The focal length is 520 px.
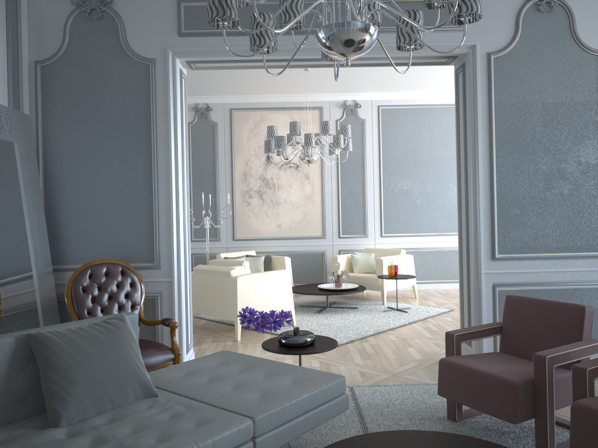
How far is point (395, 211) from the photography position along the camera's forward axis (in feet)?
23.7

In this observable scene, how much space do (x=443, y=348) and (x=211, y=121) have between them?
4526 mm

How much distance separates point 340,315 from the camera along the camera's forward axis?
5482 mm

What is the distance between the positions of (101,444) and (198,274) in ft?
10.9

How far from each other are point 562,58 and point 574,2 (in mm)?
398

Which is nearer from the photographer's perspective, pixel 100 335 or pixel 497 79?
pixel 100 335

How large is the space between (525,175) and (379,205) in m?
3.66

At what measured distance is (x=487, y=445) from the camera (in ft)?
6.15

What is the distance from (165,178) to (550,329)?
8.24ft

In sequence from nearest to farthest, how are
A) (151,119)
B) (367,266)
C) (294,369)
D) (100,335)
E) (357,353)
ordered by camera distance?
(100,335) → (294,369) → (151,119) → (357,353) → (367,266)

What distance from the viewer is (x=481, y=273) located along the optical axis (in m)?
3.57

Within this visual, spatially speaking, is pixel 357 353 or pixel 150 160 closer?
pixel 150 160

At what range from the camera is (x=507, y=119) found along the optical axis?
358 centimetres

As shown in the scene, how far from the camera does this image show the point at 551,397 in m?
2.22

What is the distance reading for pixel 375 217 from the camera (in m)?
7.22

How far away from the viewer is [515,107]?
11.8 feet

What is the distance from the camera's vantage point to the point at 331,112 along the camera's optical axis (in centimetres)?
721

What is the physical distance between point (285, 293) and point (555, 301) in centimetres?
277

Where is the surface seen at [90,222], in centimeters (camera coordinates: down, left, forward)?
(5, 143, 354)

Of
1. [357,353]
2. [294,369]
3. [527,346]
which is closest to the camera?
[294,369]

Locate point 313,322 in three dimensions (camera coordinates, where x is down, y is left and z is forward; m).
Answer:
(1.07, -0.15, 5.16)

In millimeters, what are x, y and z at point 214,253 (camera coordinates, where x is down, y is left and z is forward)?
(535, 1179, 7185)
